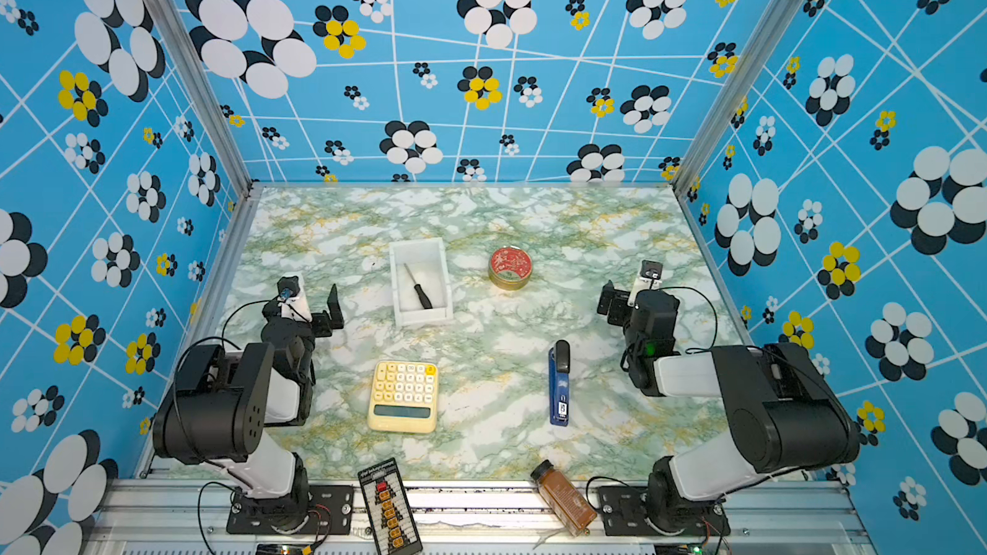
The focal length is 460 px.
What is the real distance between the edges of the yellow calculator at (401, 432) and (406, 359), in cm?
13.0
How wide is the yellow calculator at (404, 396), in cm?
12.7
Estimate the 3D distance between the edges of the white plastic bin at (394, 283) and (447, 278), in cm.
12.4
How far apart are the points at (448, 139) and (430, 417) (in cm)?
66.6
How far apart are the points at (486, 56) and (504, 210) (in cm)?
38.2
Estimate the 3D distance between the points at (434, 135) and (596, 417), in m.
0.726
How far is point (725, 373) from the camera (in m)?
0.508
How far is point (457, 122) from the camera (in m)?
1.126
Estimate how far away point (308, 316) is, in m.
0.818
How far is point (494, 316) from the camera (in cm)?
98.2
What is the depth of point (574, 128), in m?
1.130
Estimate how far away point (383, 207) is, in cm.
118.0
